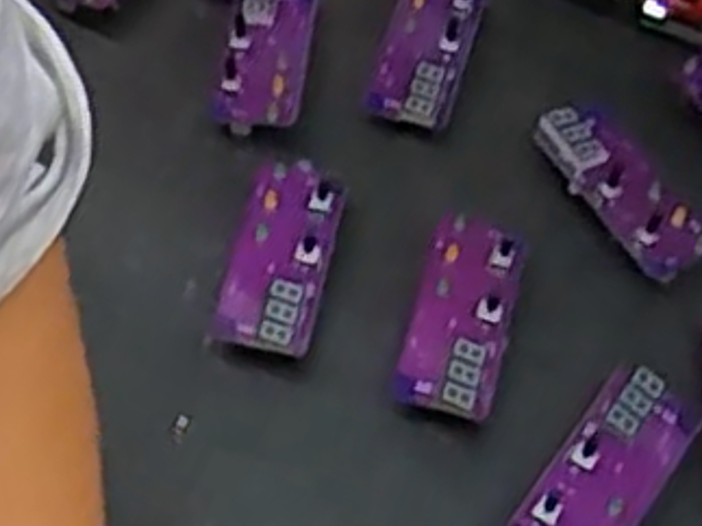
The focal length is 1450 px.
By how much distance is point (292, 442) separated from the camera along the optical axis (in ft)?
2.304

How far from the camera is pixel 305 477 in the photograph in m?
0.691

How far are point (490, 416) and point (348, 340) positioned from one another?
3.66 inches

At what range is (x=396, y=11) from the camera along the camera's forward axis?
32.97 inches

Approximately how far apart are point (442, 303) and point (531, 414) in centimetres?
7.1

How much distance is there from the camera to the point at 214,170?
77.9 cm

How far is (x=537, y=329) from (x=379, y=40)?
200mm

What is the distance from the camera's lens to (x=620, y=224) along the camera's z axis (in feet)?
2.479

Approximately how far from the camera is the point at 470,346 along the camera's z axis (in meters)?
0.701

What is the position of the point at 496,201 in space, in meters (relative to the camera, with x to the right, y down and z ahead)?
(0.079, -0.034, 0.786)

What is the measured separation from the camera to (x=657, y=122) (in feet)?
2.705

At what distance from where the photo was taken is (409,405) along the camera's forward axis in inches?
27.57

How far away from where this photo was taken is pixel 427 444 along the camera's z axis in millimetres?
694

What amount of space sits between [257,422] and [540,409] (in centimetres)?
13.8

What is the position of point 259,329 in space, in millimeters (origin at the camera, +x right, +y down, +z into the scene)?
(-45, 33, 715)

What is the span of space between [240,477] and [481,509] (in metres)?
0.117

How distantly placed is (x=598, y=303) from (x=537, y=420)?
8.7 cm

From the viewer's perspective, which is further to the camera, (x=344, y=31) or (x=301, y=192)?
(x=344, y=31)

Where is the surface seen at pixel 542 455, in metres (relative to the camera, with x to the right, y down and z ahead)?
(0.090, 0.090, 0.673)

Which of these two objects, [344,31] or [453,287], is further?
[344,31]
